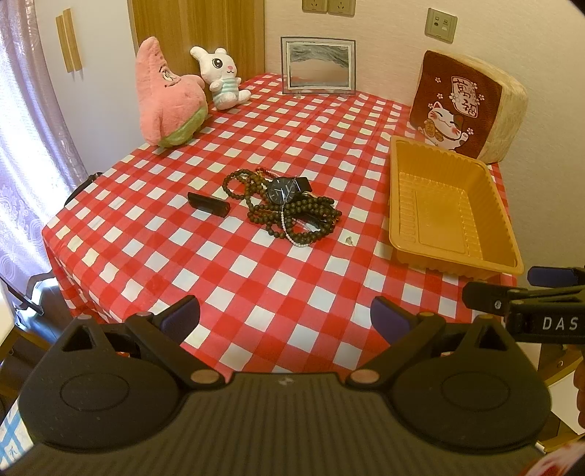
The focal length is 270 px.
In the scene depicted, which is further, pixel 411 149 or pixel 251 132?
pixel 251 132

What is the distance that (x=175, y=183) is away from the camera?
1.471 feet

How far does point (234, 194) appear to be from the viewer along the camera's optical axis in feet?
1.398

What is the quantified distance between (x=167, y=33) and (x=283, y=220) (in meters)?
0.503

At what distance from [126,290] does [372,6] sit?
87.1cm

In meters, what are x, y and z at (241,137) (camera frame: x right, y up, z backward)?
(-0.094, 0.202, -0.551)

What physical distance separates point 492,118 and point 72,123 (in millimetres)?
1388

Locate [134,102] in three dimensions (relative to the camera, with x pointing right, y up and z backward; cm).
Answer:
(-36.3, 31.2, -52.8)

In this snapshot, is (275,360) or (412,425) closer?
(412,425)

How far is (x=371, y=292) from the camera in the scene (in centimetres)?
32.0

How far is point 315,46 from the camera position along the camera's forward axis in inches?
24.43

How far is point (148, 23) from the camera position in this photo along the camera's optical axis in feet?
1.275

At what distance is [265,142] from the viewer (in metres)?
0.537

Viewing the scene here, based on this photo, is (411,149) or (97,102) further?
(97,102)

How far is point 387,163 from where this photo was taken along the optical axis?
19.76 inches

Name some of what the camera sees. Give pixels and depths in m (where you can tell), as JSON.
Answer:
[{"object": "small black case", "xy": [207, 204], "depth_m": 0.398}, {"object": "tiny earring", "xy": [349, 240], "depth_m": 0.371}, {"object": "thin pearl string", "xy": [282, 218]}, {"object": "black watch", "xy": [282, 189], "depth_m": 0.388}, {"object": "worktop", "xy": [256, 278], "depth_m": 0.330}, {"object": "amber plastic tray", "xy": [399, 205]}]

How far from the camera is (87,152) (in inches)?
35.21

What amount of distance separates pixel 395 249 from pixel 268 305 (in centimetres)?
19.4
